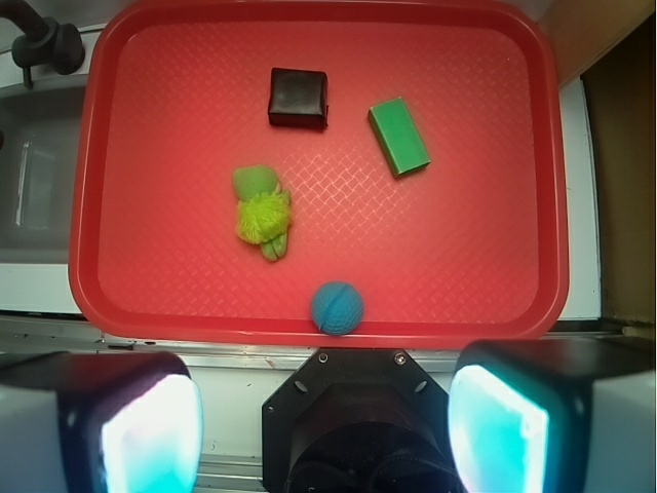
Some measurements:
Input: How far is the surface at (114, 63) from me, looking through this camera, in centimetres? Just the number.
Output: 29
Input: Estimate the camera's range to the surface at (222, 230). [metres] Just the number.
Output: 0.28
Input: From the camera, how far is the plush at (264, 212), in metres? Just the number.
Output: 0.25
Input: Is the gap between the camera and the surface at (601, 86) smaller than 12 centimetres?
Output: no
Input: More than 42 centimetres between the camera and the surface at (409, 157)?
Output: no
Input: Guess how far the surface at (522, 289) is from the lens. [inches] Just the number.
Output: 11
